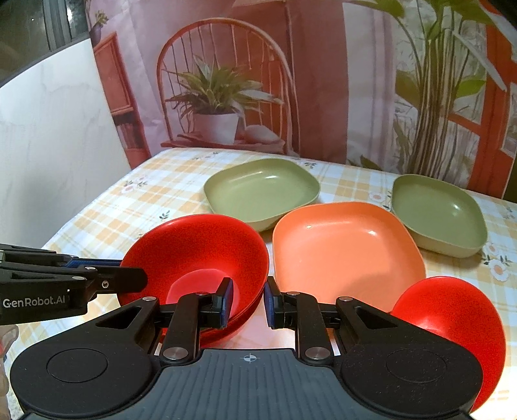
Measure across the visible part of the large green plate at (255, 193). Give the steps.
Actual span ~ 14.7 cm
Edges: (212, 210), (314, 177)
Span in pixels = sqrt((314 - 212)**2 + (210 - 177)**2) = 107 px
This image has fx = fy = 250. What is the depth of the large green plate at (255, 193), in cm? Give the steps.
Depth = focal length * actual span / span in pixels = 250 * 14.7 / 107 = 34.3 cm
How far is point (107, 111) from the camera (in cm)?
81.6
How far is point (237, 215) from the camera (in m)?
0.324
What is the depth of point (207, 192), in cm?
35.1
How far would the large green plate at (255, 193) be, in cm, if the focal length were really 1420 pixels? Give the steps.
Depth = focal length * actual span / span in pixels = 1420 * 14.7 / 107 = 195.1 cm
